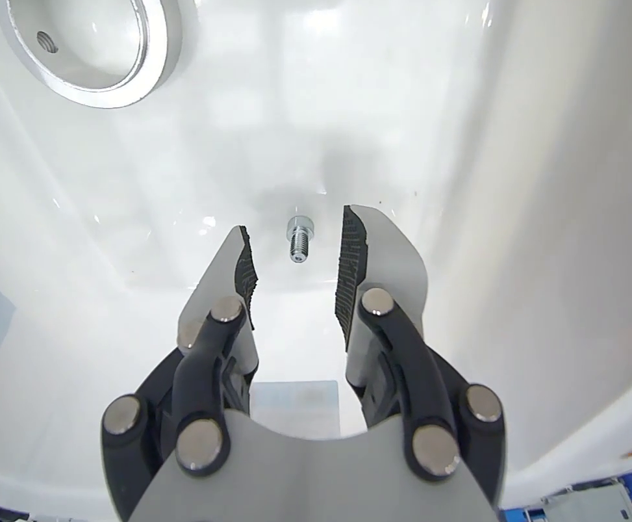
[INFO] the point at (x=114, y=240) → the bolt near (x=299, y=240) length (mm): 92
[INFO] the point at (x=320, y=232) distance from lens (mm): 150
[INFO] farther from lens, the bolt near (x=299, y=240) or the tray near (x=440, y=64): bolt
